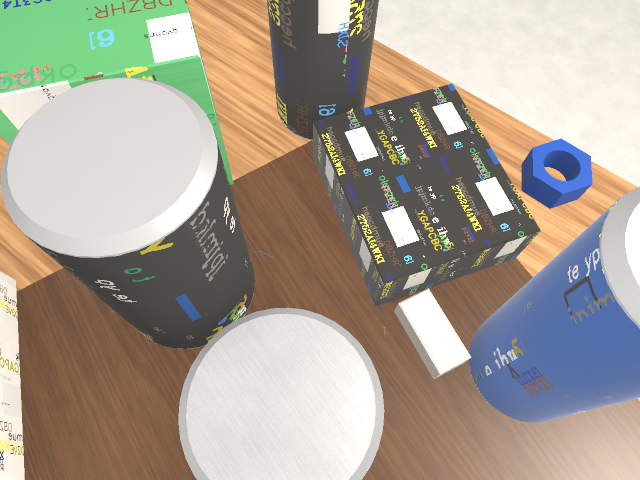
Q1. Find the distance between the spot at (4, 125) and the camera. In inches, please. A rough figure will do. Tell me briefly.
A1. The spot at (4, 125) sits about 8 inches away.

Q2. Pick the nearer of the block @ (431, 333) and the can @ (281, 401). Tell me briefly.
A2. Should be the can.

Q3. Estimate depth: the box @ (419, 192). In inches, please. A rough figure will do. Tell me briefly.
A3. Looks like 10 inches.

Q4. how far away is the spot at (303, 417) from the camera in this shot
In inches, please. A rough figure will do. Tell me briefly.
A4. 8 inches.

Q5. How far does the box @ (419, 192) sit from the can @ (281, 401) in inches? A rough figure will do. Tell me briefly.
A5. I get 5 inches.

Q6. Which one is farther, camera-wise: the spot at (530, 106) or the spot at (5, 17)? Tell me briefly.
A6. My answer is the spot at (530, 106).

